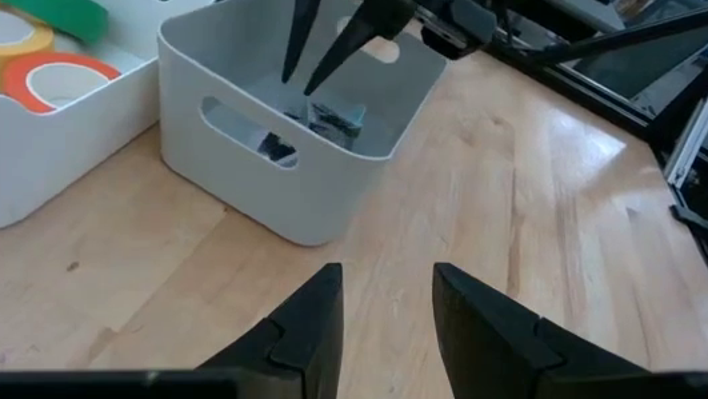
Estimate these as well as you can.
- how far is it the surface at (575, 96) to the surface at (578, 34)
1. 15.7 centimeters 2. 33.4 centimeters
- 2.
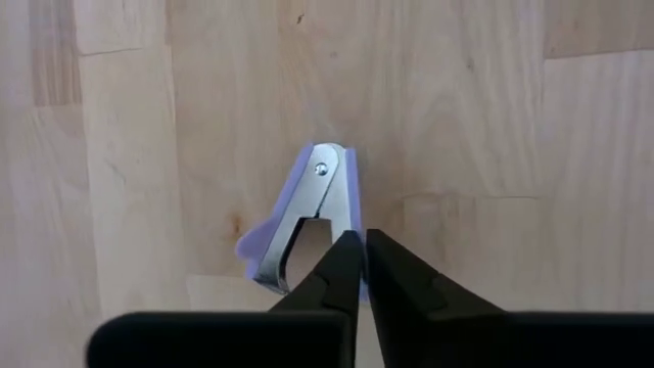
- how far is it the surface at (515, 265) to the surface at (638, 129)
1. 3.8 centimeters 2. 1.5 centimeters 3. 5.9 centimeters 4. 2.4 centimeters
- 3.
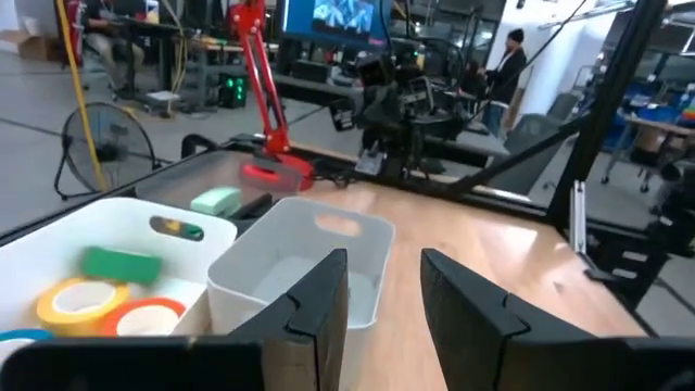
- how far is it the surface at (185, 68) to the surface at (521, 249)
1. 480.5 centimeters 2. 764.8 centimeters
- 1.
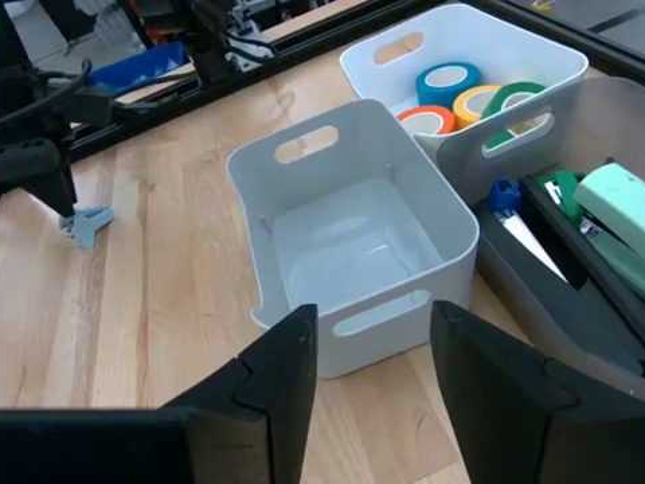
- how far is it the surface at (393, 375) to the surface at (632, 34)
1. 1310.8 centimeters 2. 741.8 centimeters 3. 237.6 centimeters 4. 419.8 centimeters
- 3.
